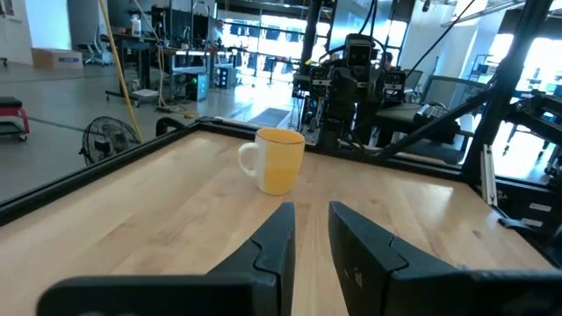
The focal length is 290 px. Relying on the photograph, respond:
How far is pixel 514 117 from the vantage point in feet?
2.236

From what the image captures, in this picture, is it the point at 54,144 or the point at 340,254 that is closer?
the point at 340,254

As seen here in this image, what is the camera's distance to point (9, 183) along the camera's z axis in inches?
77.90

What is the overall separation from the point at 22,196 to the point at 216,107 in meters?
4.310

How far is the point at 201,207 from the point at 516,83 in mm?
711

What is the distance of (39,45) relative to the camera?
519.6cm

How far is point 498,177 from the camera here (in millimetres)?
700

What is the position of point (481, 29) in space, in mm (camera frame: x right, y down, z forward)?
(2706, -1803, 3841)

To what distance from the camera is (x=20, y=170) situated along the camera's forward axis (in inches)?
85.04

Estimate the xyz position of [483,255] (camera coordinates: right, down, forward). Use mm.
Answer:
(298, 141, 419)

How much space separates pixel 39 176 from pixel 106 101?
2710 millimetres

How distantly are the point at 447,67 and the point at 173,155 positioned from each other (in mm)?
4579

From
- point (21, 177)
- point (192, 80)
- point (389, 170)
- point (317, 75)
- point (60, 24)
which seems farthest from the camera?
point (60, 24)

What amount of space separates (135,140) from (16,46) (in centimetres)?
554.3

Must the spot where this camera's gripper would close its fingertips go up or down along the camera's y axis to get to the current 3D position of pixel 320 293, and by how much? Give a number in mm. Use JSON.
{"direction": "down", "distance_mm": 125}

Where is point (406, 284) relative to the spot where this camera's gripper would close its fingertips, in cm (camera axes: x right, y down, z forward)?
(1.3, 0.4, -5.7)

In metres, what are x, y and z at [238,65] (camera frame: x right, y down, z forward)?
(-0.807, -1.713, 5.072)

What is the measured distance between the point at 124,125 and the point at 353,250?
6.176 ft

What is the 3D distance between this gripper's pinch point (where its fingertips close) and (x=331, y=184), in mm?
484

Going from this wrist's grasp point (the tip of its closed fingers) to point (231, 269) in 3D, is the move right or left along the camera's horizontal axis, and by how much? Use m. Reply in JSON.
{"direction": "left", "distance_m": 0.021}

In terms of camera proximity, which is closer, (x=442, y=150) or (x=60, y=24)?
(x=442, y=150)

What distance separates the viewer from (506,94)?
631 millimetres

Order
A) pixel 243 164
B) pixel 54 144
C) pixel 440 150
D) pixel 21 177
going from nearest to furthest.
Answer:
pixel 243 164
pixel 440 150
pixel 21 177
pixel 54 144

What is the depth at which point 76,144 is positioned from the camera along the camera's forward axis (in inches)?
108.76

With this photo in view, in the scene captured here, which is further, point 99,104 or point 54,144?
point 99,104

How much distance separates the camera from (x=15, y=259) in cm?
29.1

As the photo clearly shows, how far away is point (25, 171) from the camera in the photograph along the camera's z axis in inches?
84.85
